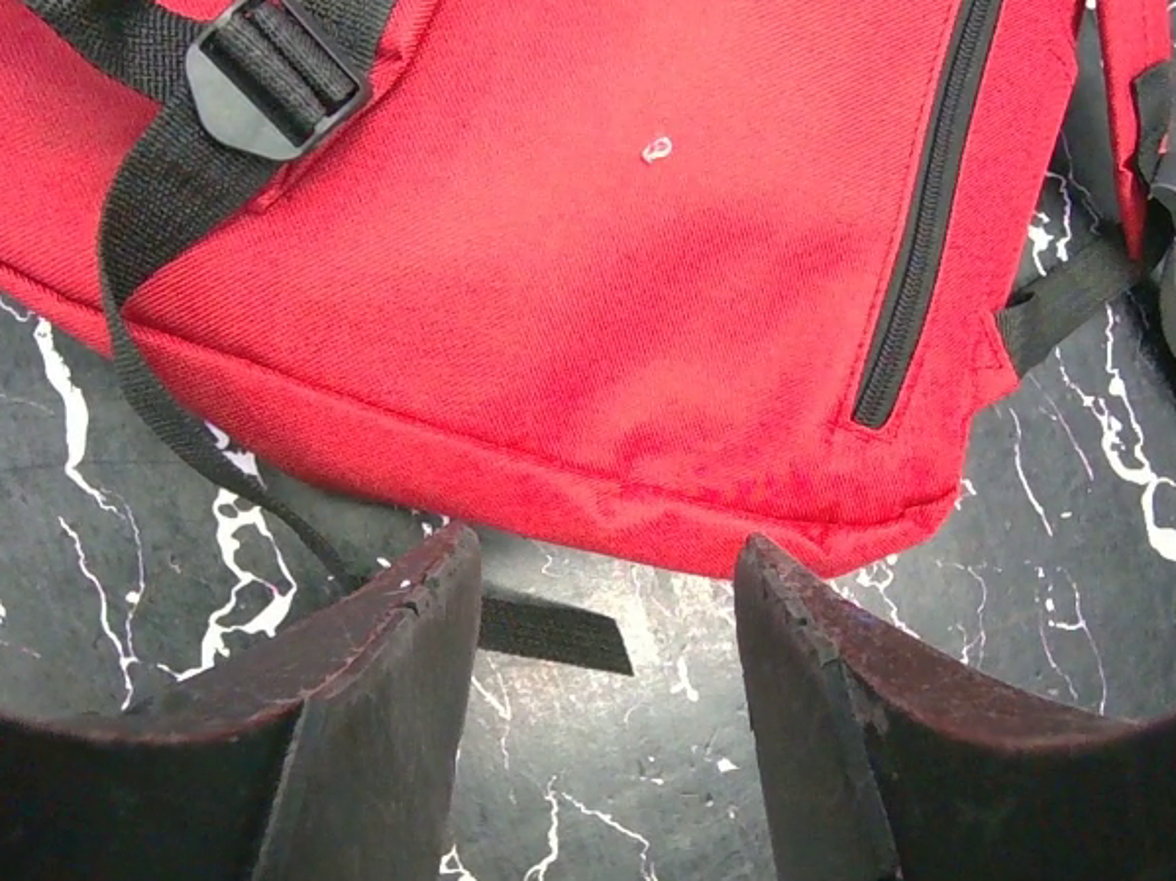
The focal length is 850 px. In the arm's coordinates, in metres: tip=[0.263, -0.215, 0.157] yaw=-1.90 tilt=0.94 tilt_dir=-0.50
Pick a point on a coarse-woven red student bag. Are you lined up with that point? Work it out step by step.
Coarse-woven red student bag: pixel (560, 232)
Spot straight below the gripper: (539, 527)
Error right in the image ≈ 0.002 m
Error up in the image ≈ 0.074 m
Image right, in the arm's axes = (cos(yaw), sin(yaw)) = (cos(-1.90), sin(-1.90)) = (-0.323, -0.946)
Image up, in the arm's axes = (-sin(yaw), cos(yaw)) = (0.946, -0.323)
Move = error right × image right + error up × image up = 0.002 × (-0.323, -0.946) + 0.074 × (0.946, -0.323) = (0.069, -0.026) m
Goal = tip + move = (0.263, -0.215) + (0.069, -0.026) = (0.332, -0.241) m
Distance to move = √(0.069² + (-0.026)²) = 0.074 m
Lined up (within 0.02 m)? 0.074 ≥ 0.02, so no
